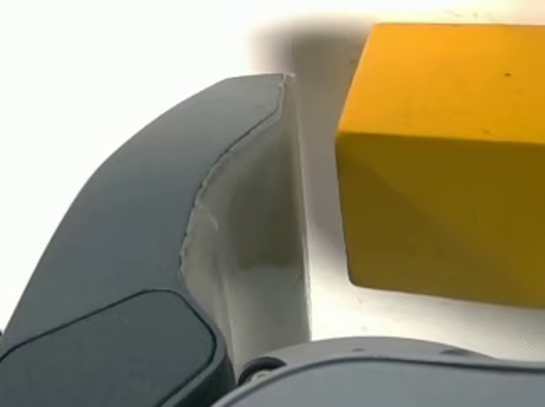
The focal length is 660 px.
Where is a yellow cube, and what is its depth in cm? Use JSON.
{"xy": [456, 136], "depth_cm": 10.1}
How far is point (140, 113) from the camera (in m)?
0.178
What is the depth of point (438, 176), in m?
0.105
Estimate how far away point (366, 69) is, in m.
0.123
